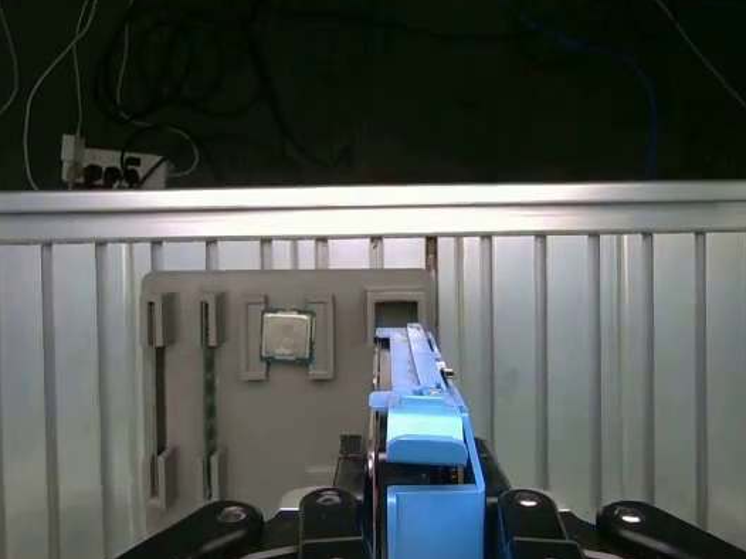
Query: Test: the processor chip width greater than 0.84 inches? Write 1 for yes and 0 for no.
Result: 1
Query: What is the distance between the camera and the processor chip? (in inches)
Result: About 15.2 inches.
